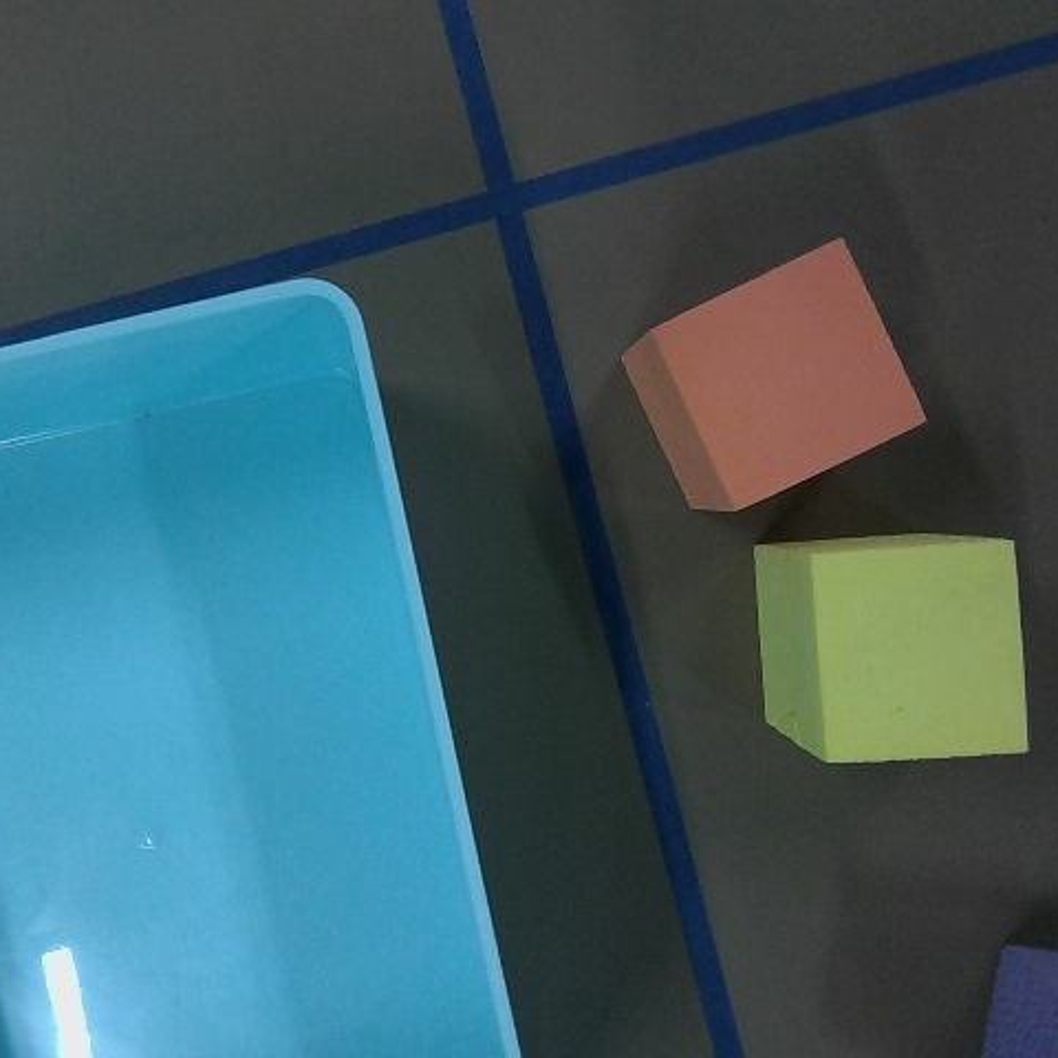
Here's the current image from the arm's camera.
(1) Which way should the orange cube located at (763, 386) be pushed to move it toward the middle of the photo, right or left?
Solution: Left
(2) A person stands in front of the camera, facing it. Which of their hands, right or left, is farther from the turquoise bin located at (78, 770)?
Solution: Left
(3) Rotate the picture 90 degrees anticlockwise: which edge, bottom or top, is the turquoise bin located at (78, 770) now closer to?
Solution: Bottom
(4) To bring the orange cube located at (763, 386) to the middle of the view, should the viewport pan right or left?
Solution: Right
